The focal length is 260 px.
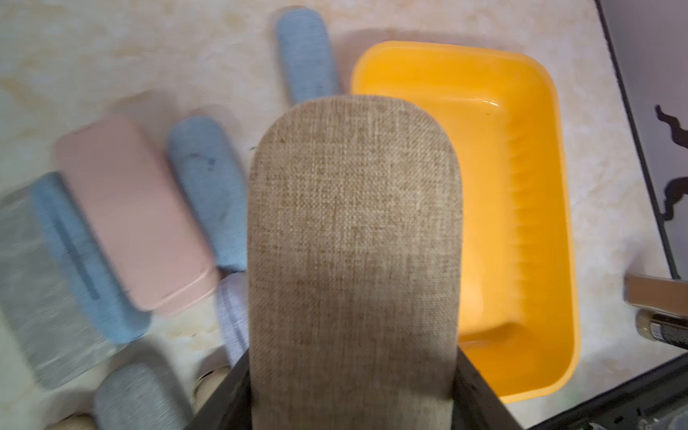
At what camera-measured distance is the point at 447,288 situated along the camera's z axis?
0.068 metres

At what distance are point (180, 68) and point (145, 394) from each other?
1.037 feet

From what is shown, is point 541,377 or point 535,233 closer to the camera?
point 541,377

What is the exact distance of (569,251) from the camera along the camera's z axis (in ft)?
0.960

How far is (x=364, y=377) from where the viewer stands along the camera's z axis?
6.7 cm

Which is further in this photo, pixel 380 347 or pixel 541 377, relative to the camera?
pixel 541 377

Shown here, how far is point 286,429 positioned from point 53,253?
272 millimetres

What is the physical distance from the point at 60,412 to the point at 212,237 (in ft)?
0.719

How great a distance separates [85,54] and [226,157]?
0.194 metres

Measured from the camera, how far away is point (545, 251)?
1.044ft

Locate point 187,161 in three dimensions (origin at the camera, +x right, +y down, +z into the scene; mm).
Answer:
(-154, -49, 261)

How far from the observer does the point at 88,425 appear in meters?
0.245

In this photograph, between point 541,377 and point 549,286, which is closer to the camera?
point 541,377

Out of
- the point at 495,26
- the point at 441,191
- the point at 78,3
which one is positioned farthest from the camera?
the point at 495,26

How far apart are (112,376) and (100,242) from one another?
12.3 centimetres

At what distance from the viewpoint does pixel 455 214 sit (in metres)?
0.069

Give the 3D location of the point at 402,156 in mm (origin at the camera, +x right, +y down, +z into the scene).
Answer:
(15, -14, 66)

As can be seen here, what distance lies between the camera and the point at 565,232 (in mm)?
297

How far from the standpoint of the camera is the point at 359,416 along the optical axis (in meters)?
0.068

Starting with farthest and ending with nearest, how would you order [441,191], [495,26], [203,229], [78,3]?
[495,26] > [78,3] > [203,229] > [441,191]

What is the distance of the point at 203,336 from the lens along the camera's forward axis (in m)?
0.286

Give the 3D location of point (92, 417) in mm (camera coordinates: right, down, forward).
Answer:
(-237, 179, 251)

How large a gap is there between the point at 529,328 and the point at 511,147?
0.725 feet
